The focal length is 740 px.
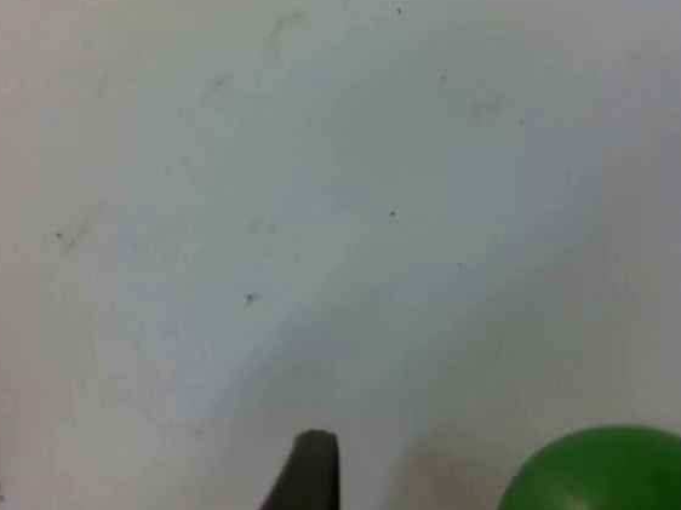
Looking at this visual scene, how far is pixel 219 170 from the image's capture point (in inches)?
6.27

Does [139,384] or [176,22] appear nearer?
[139,384]

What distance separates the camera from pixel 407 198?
0.160 m

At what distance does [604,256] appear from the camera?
159 mm

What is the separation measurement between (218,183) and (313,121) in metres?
0.025

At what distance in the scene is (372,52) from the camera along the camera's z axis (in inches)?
6.65

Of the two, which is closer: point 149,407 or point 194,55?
point 149,407

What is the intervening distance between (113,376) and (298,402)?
0.037m

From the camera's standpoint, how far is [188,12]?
169 millimetres

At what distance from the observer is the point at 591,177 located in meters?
0.164

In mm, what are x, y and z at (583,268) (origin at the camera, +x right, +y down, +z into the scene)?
(51, 3, 158)

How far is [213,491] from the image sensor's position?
14.2cm

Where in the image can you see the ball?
[610, 494]

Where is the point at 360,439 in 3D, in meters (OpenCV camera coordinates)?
(0.004, 0.037, 0.146)

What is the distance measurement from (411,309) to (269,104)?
55 millimetres

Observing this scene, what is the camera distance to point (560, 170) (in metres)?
0.164

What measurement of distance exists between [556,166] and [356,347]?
0.196 ft
